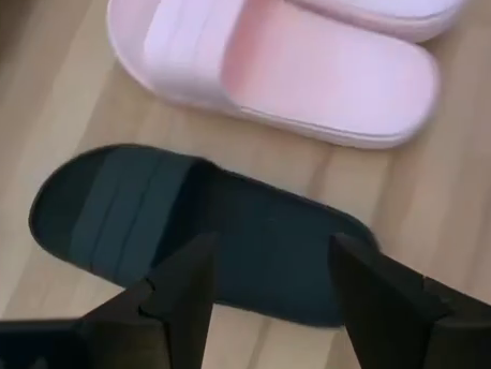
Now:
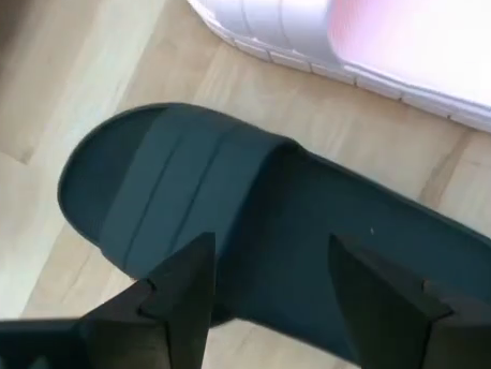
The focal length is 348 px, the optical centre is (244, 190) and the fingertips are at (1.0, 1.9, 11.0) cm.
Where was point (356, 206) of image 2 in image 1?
[259, 203]
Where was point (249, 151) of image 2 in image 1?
[177, 173]
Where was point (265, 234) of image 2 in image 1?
[195, 232]
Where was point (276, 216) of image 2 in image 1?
[202, 217]
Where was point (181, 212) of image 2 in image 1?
[131, 220]
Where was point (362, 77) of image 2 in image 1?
[254, 116]
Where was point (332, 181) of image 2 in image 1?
[241, 188]
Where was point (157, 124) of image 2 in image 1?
[107, 162]
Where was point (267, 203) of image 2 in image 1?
[195, 208]
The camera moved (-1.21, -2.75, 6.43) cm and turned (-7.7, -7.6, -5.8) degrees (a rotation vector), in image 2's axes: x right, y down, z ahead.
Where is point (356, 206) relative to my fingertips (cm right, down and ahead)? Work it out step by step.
Same point in image 1: (259, 203)
Lens distortion: small
Corrected for the turn = (259, 203) rotated by (7.7, 7.6, 5.8) degrees = (307, 160)
Shift in x = 307 - 356 = -49 px
Pixels from centre = 307 - 244 = 63 px
Depth = (focal length × move right - pixels from centre × move ahead) / shift = (348 × (-1.21) - 63 × 6.43) / (-49) = (-421.08 - 405.09) / (-49) = -826.17 / (-49) = 16.9 cm
Right of the camera = (x - centre x) × depth / focal length = (356 - 244) × 16.9 / 348 = 5.4 cm
Down from the camera = (y - centre y) × depth / focal length = (206 - 190) × 16.9 / 348 = 0.8 cm
Offset = (right, down, depth) - fingertips = (5.4, 0.8, 16.9) - (1.0, 1.9, 11.0) = (4.4, -1.1, 5.9) cm
Would the fingertips close on that exact spot? no
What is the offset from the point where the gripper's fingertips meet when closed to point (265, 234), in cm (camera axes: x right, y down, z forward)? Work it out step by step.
Same point in image 1: (195, 232)
Lens distortion: small
Corrected for the turn = (195, 232) rotated by (7.7, 7.6, 5.8) degrees = (240, 182)
Shift in y = 182 - 234 = -52 px
Pixels from centre = 182 - 190 = -8 px
Depth = (focal length × move down - pixels from centre × move ahead) / shift = (348 × (-2.75) - (-8) × 6.43) / (-52) = (-957 - (-51.44)) / (-52) = -905.56 / (-52) = 17.4 cm
Right of the camera = (x - centre x) × depth / focal length = (265 - 244) × 17.4 / 348 = 1.1 cm
Down from the camera = (y - centre y) × depth / focal length = (234 - 190) × 17.4 / 348 = 2.2 cm
Offset = (right, down, depth) - fingertips = (1.1, 2.2, 17.4) - (1.0, 1.9, 11.0) = (0.1, 0.3, 6.4) cm
Would the fingertips close on that exact spot? no
